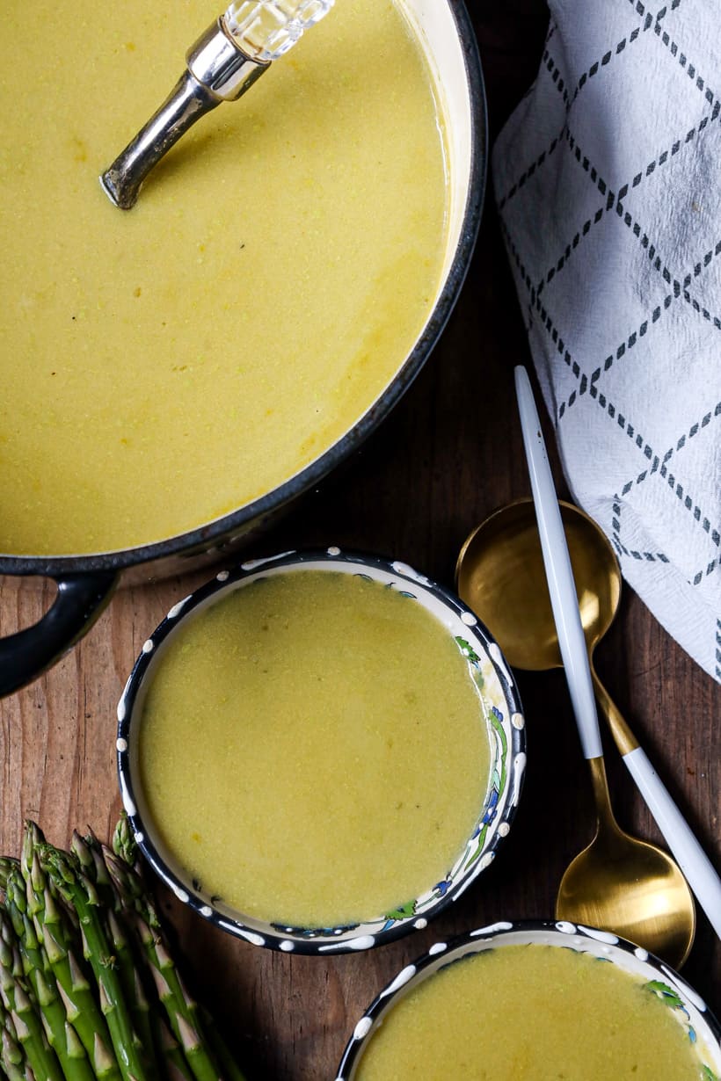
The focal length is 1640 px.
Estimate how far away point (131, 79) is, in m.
0.53
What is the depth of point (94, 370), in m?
0.53
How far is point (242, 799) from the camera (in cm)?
56.8
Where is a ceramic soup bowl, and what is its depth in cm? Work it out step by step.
Pixel: (321, 748)
Opposite edges: (123, 794), (516, 700)
Apparent size = sqrt((516 - 123)**2 + (794 - 700)**2) = 404 px
Physical size ~ 14.0 cm
Depth = focal length * physical size / apparent size = 1640 * 14.0 / 404 = 56.8 cm
